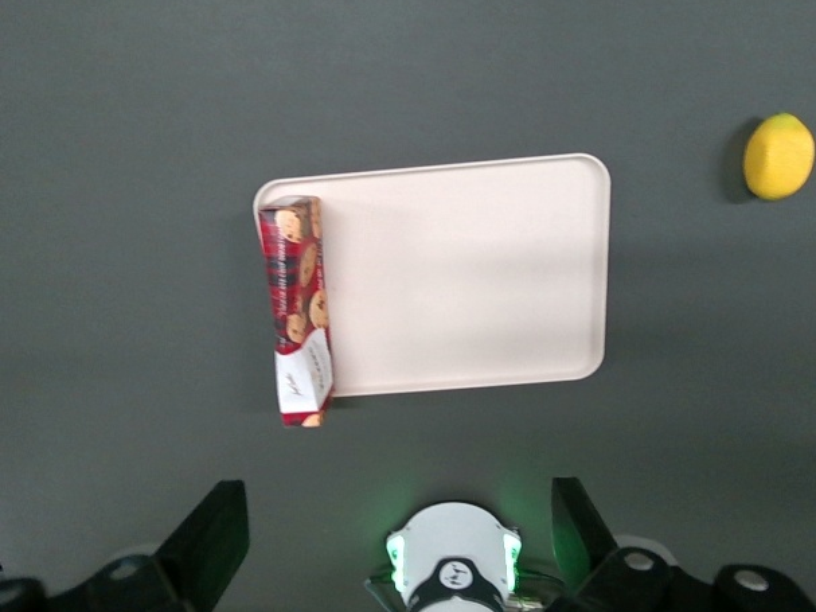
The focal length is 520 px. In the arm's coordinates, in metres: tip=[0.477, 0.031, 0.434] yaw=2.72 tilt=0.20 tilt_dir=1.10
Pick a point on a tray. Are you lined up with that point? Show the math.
Tray: pixel (471, 272)
Going straight down, the gripper lands at: (424, 218)
Error right in the picture ≈ 0.053 m
Error up in the picture ≈ -0.062 m
Picture right, in the arm's axes = (cos(yaw), sin(yaw)) = (cos(2.72), sin(2.72)) = (-0.912, 0.409)
Picture up, in the arm's axes = (-sin(yaw), cos(yaw)) = (-0.409, -0.912)
Move = error right × picture right + error up × picture up = 0.053 × (-0.912, 0.409) + (-0.062) × (-0.409, -0.912) = (-0.023, 0.078) m
New position = tip + move = (0.477, 0.031) + (-0.023, 0.078) = (0.454, 0.109) m
Distance to move = √((-0.023)² + 0.078²) = 0.081 m
Lined up (within 0.02 m)? 0.081 ≥ 0.02, so no
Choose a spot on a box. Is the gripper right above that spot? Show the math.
Box: pixel (299, 308)
Going straight down, the gripper lands at: (424, 218)
Error right in the picture ≈ -0.122 m
Error up in the picture ≈ -0.071 m
Picture right, in the arm's axes = (cos(yaw), sin(yaw)) = (cos(2.72), sin(2.72)) = (-0.912, 0.409)
Picture up, in the arm's axes = (-sin(yaw), cos(yaw)) = (-0.409, -0.912)
Move = error right × picture right + error up × picture up = -0.122 × (-0.912, 0.409) + (-0.071) × (-0.409, -0.912) = (0.140, 0.015) m
New position = tip + move = (0.477, 0.031) + (0.140, 0.015) = (0.617, 0.046) m
Distance to move = √(0.140² + 0.015²) = 0.141 m
Lined up (within 0.02 m)? 0.141 ≥ 0.02, so no
